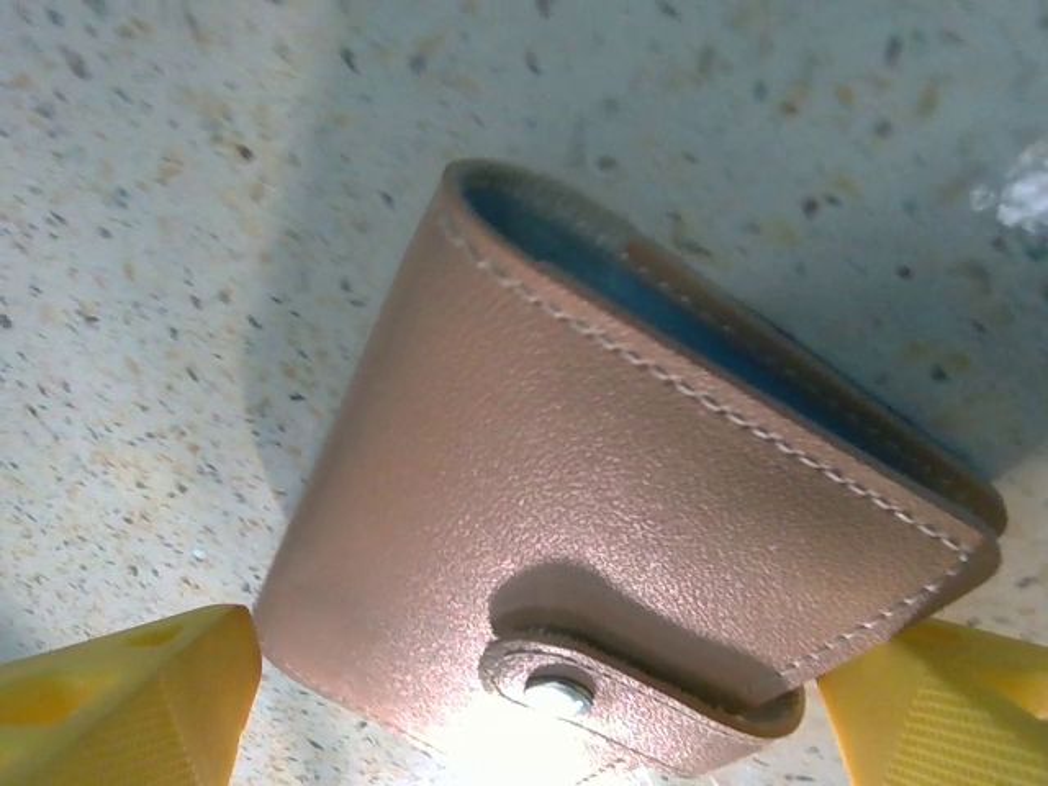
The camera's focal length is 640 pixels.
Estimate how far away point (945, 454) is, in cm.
7.7
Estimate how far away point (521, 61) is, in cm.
7.1
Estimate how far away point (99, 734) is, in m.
0.06
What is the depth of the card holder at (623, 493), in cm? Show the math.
True size ≈ 7.0 cm
Opposite edges: (348, 395), (878, 644)
Apparent size = √((878 - 348)² + (644 - 395)²) = 586 px
Distance = focal length × true size / apparent size = 640 × 7.0 / 586 = 7.6 cm
